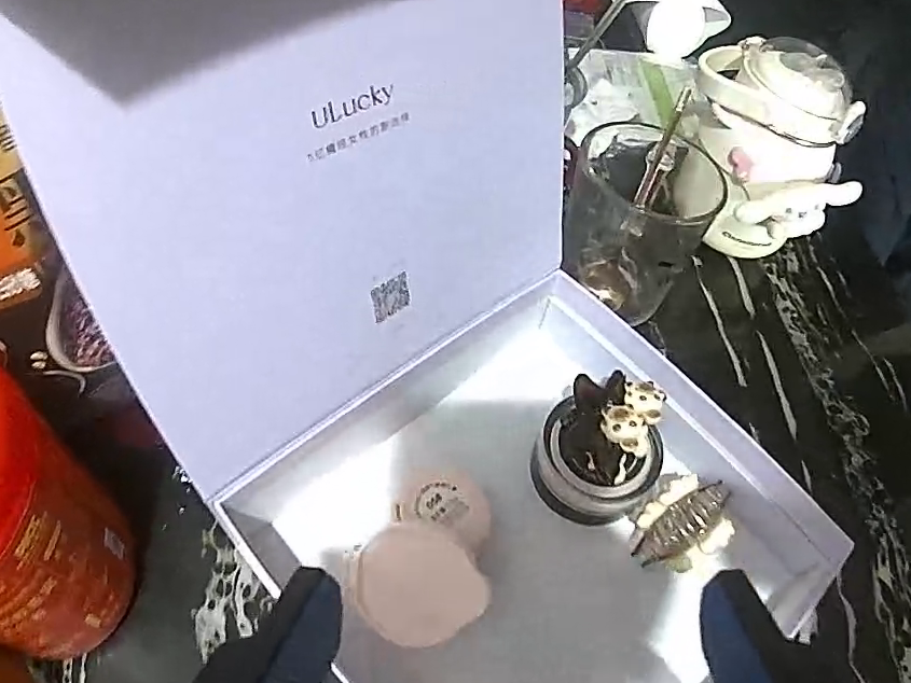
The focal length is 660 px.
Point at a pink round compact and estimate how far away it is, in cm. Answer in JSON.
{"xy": [414, 585], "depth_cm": 27.1}
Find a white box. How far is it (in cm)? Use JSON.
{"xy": [187, 16], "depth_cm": 14.2}
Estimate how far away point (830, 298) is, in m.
0.461
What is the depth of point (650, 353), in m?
0.333
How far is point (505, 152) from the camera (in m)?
0.267
